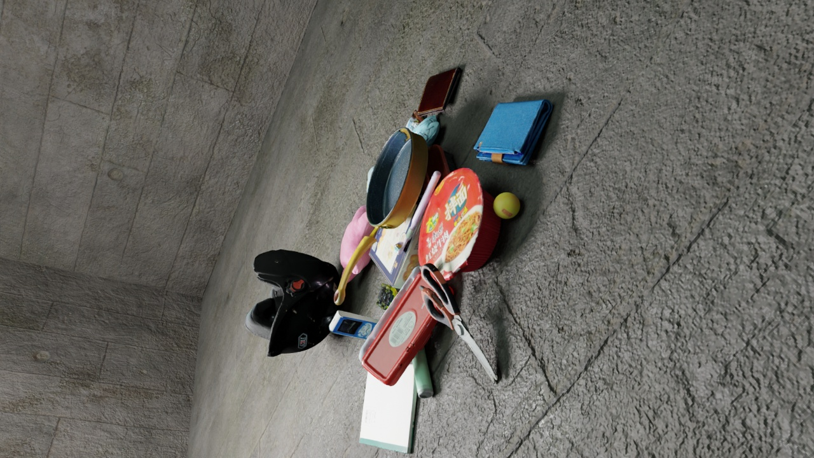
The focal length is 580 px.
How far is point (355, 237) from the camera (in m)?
1.334
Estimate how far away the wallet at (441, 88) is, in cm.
123.6
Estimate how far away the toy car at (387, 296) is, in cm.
118.9
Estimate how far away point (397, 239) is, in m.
1.161
